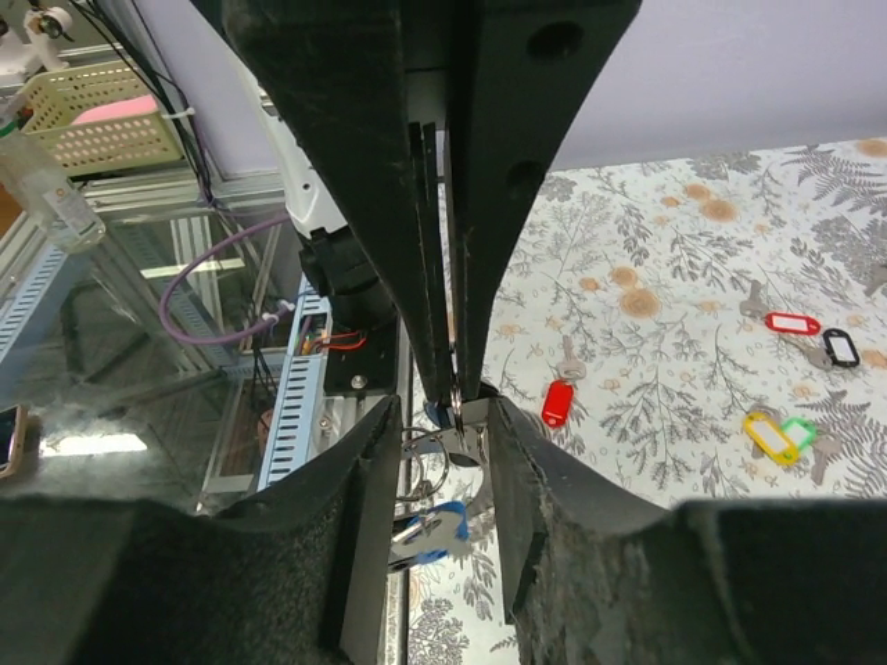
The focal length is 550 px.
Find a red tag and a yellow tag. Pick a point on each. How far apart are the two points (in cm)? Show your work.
Red tag: pixel (559, 401), depth ≈ 48.4 cm
Yellow tag: pixel (780, 449), depth ≈ 43.3 cm
Offset in the image plane ≈ 17.3 cm
Depth offset = 48.4 − 43.3 = 5.1 cm
Straight-line distance = √(offset in the image plane² + depth offset²) = √(17.3² + 5.1²) = 18.0 cm
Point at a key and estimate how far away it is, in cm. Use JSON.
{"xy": [753, 308], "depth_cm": 53.5}
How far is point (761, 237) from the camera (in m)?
0.59
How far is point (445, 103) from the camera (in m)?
0.10
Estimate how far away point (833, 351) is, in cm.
48.8
